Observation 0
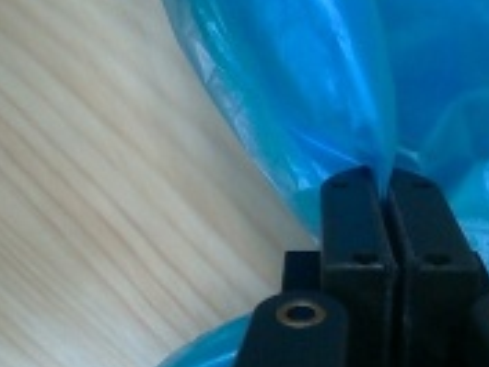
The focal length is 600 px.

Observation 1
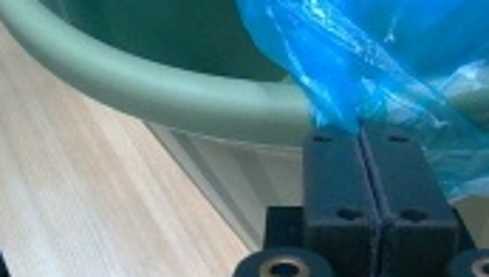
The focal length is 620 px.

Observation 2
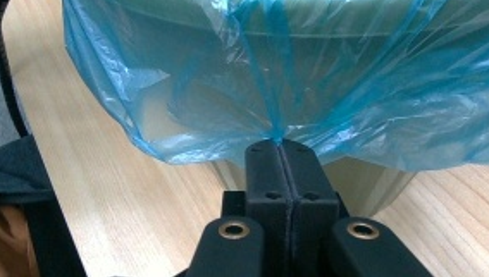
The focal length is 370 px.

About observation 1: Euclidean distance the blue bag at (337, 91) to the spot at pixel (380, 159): 15 mm
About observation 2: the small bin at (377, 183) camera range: 202 mm
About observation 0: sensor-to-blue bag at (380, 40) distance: 108 mm
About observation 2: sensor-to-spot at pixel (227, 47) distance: 81 mm
